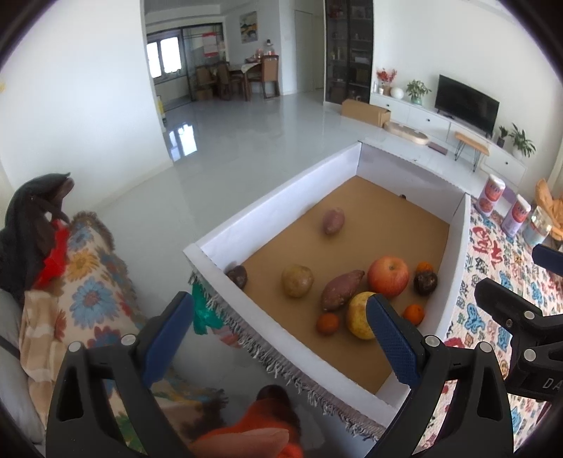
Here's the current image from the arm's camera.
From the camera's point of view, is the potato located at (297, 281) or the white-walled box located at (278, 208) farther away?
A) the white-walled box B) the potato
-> A)
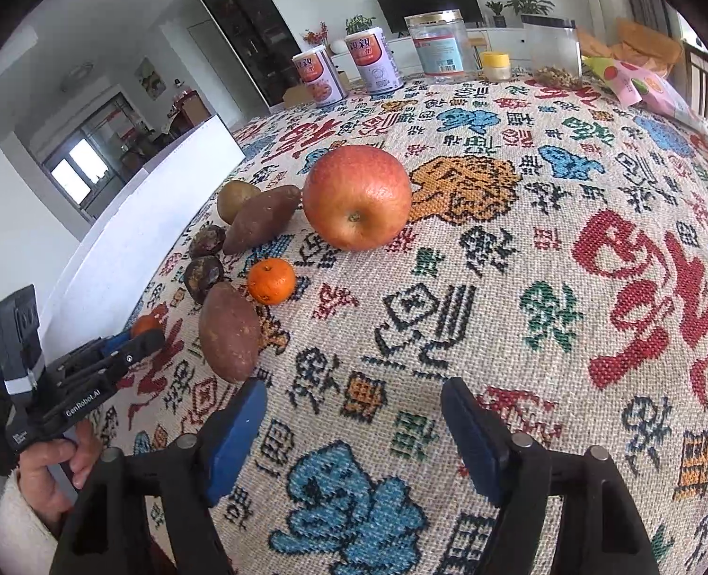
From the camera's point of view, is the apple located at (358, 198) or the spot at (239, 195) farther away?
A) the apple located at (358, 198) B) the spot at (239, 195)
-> B)
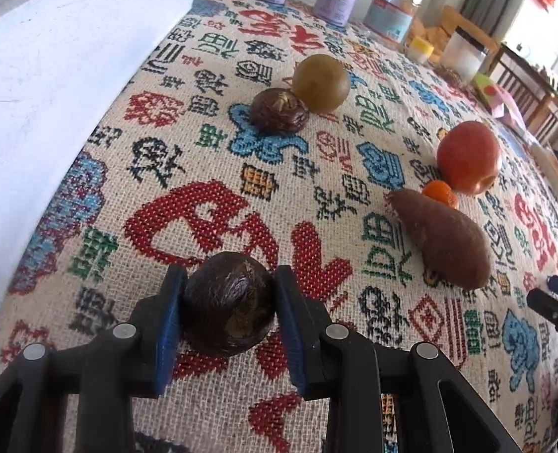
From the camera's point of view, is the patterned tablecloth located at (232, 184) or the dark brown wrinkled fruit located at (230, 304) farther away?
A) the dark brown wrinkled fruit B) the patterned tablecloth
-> B)
